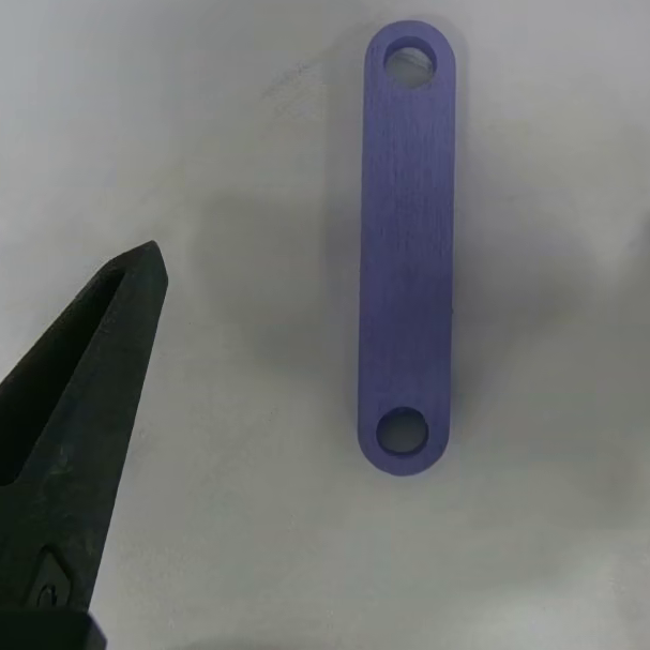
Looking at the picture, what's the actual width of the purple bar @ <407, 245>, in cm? 1.8 cm
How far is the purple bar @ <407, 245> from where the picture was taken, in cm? 13.3 cm
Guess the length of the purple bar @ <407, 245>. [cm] 8.8 cm
